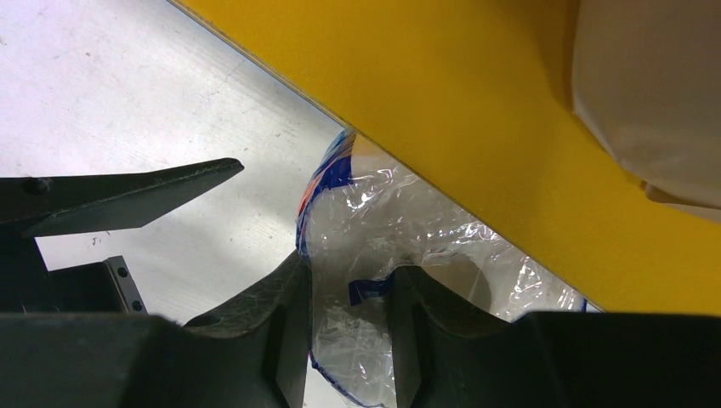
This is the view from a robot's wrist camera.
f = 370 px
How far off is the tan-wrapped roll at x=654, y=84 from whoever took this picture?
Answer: 0.067 meters
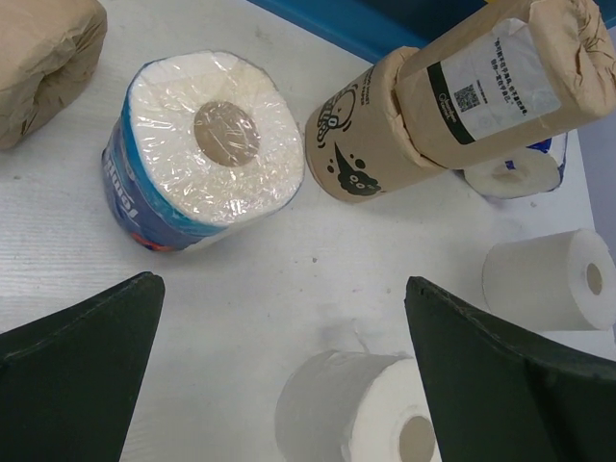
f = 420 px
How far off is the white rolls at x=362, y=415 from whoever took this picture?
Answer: 0.264 meters
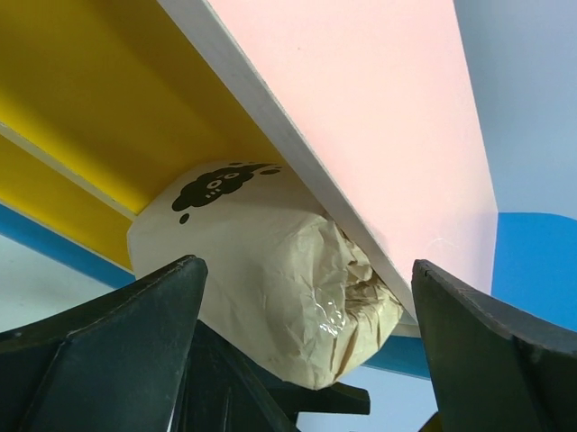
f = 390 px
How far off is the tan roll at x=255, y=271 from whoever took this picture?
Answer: 0.156 meters
